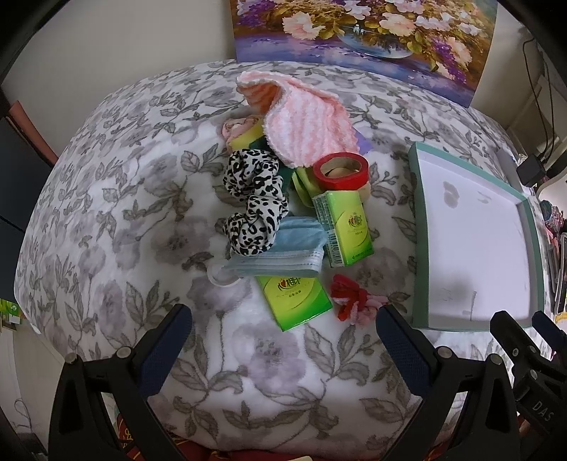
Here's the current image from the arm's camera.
1. Tell me: the spotted scrunchie at pixel (x=253, y=201) or the surface at (x=211, y=86), which is nearer the camera?
the spotted scrunchie at pixel (x=253, y=201)
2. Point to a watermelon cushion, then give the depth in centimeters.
not in this picture
3. Can you tell how far the pink cloth at pixel (x=308, y=122) is from the camera? [centimeters]
~19.0 centimetres
4. How far into the scene is the blue face mask at pixel (x=280, y=253), counting from the camera? [centimeters]
~16.5 centimetres
